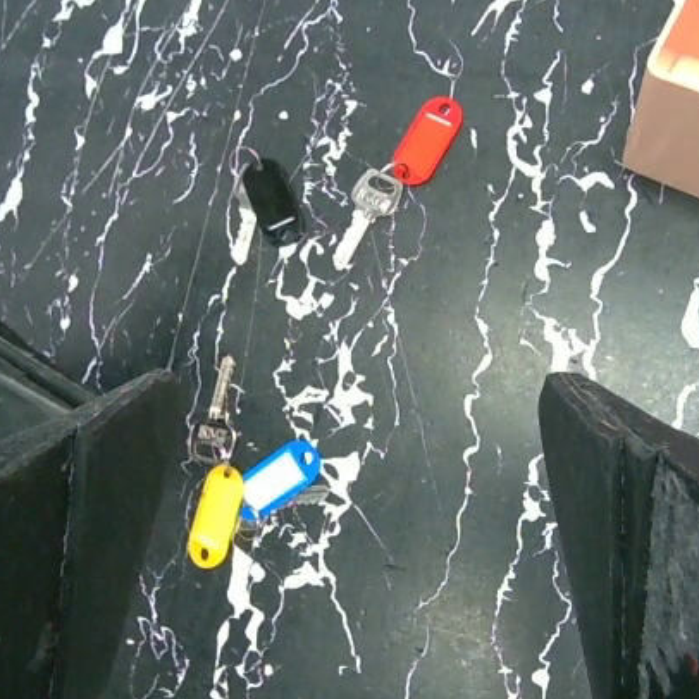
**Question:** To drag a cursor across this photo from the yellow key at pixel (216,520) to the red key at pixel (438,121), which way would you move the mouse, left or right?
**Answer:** right

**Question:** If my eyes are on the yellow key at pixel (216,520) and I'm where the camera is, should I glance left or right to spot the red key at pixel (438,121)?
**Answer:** right

